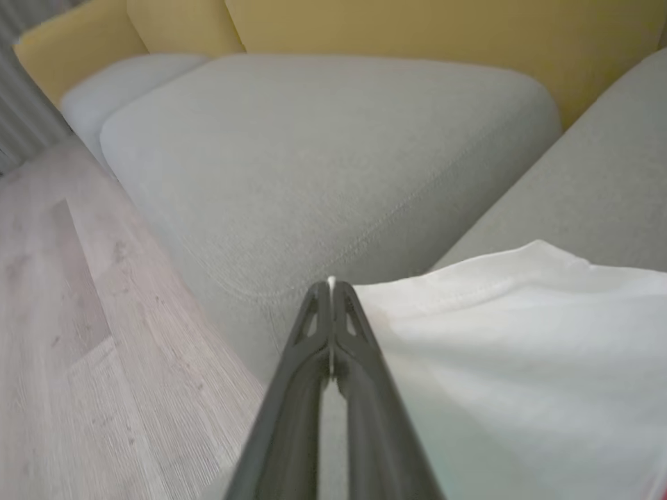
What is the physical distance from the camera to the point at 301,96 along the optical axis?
0.599 m

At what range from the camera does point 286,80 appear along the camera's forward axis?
69.5 centimetres

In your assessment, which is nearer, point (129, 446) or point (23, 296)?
point (129, 446)

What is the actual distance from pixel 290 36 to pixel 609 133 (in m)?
0.899

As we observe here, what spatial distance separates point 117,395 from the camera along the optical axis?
0.704 metres

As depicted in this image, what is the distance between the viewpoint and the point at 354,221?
0.363 meters

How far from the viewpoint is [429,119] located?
443 millimetres

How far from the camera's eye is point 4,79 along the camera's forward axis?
223.8 centimetres

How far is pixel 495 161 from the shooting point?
0.423m

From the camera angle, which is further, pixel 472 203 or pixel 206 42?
pixel 206 42

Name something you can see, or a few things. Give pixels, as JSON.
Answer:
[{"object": "white sleeve", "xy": [545, 360]}]

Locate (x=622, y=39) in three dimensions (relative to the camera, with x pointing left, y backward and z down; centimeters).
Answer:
(-42.2, -48.7, -30.9)

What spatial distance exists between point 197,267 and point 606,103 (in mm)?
513

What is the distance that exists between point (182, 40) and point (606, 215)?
70.52 inches

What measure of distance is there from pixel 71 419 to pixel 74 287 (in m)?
0.504

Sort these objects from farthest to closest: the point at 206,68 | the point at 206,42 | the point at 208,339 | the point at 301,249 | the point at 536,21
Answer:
the point at 206,42, the point at 206,68, the point at 208,339, the point at 536,21, the point at 301,249

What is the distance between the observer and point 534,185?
31.3 cm

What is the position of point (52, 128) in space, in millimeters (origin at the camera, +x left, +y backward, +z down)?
(2134, -2509, -930)
